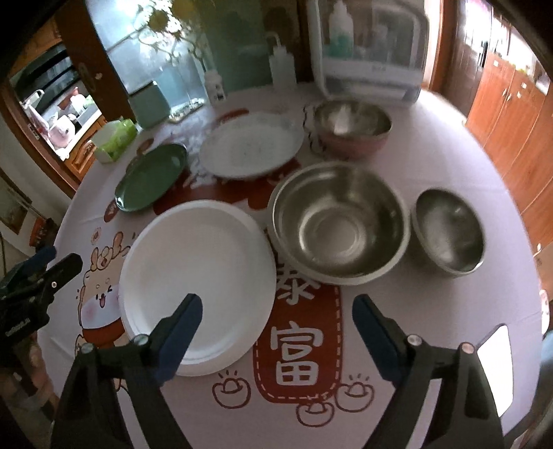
The pink-sided steel bowl located at (351,126) lies at a distance from the green plate located at (152,181) of about three hundred seventy-three millimetres.
Looking through the camera, the green plate located at (152,181) is about three hundred forty-eight millimetres away.
As far as I can tell, the pink-sided steel bowl located at (351,126) is two hundred ninety-four millimetres from the camera.
The camera depth at the large steel bowl located at (340,223) is two hundred fifty-seven millimetres.
Seen from the camera, the small steel bowl located at (449,231) lies at a depth of one hundred ninety-nine millimetres.
The spot at pixel (367,158) sits three hundred five millimetres from the camera.
The camera depth at the pale plate located at (252,145) is three hundred forty-three millimetres.
